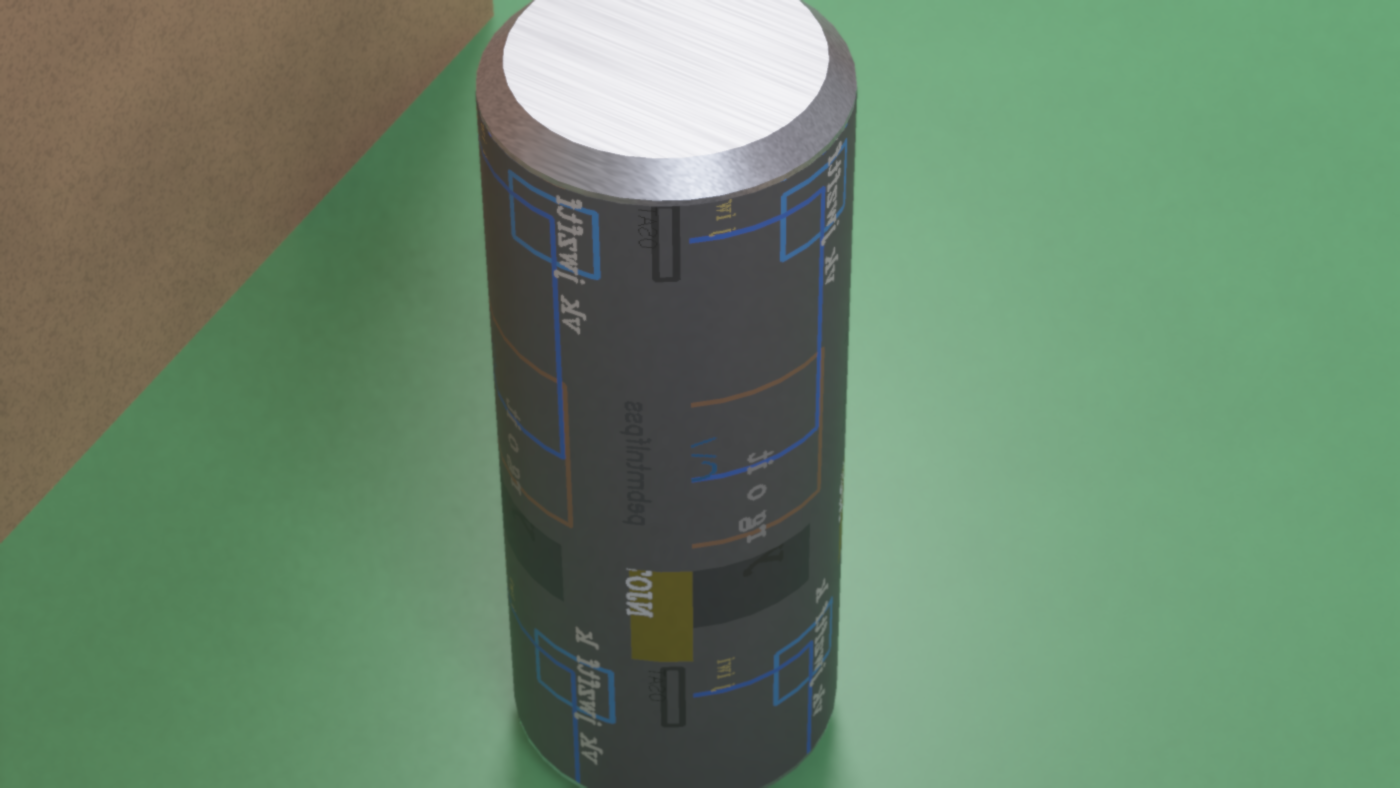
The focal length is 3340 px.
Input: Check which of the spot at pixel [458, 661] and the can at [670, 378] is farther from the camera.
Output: spot at pixel [458, 661]
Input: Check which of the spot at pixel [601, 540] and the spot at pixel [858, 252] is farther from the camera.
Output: spot at pixel [858, 252]
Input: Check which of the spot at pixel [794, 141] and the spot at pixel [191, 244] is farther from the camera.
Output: spot at pixel [191, 244]
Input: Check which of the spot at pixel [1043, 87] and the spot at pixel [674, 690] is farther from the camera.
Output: spot at pixel [1043, 87]
